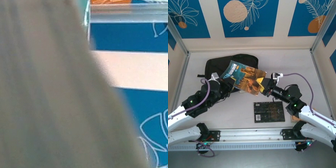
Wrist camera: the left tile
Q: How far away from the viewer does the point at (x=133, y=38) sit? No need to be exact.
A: 0.92 m
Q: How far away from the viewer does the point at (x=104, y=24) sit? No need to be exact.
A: 0.95 m
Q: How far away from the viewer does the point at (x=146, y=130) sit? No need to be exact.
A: 0.81 m
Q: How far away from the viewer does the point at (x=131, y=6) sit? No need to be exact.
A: 0.92 m
